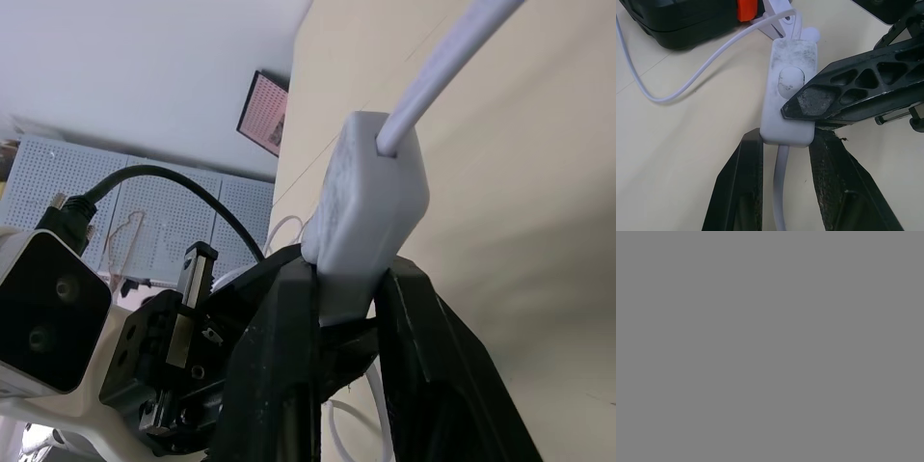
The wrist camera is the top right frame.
What width must the gripper clear to close on the small white switch near <789, 92>? 1.5 centimeters
